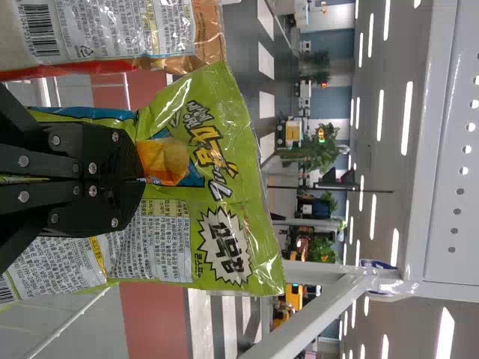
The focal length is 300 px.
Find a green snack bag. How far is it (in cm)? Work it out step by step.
Position in the image: (200, 232)
Opposite edges: (164, 281), (166, 88)
Size in the image = √((166 − 164)² + (281 − 88)²) = 193 px
Physical size ≈ 13.5 cm
Depth = focal length × physical size / size in the image = 300 × 13.5 / 193 = 21.0 cm
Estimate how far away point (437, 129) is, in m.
0.20
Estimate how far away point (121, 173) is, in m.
0.15
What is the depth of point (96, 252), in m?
0.20
